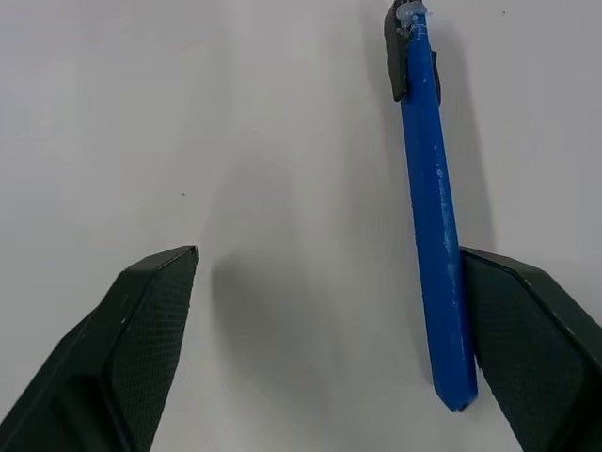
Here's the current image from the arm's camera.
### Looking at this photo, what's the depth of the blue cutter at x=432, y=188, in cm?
9.6 centimeters

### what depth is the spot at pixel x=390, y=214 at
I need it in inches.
4.2 inches

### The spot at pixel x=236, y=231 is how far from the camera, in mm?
114 millimeters

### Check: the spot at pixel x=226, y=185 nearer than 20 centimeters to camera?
yes

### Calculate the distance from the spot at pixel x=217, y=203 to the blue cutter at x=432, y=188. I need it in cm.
6.4 centimeters

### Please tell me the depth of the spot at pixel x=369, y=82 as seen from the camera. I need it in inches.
4.7 inches

